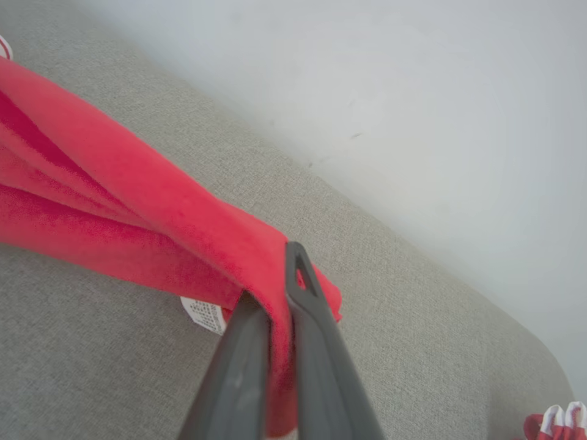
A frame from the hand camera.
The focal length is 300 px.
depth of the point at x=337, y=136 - 43.8cm
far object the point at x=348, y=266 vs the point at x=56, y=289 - the point at x=348, y=266
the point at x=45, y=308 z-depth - 15.4cm
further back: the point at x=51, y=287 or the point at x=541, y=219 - the point at x=541, y=219
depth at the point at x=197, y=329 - 18.3cm
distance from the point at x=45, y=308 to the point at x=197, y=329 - 8.1cm
